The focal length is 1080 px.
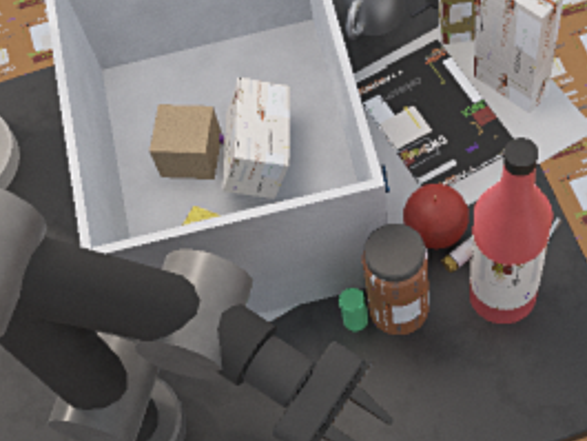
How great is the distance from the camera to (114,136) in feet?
4.54

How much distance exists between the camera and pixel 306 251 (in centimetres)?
113.7

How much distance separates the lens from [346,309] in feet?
3.84

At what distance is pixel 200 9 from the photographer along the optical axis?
137.5cm

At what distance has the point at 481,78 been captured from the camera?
1.35m

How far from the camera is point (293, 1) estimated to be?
139.6 centimetres

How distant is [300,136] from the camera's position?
135.0 cm

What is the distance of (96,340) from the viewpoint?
38.95 inches

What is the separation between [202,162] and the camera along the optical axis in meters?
1.30
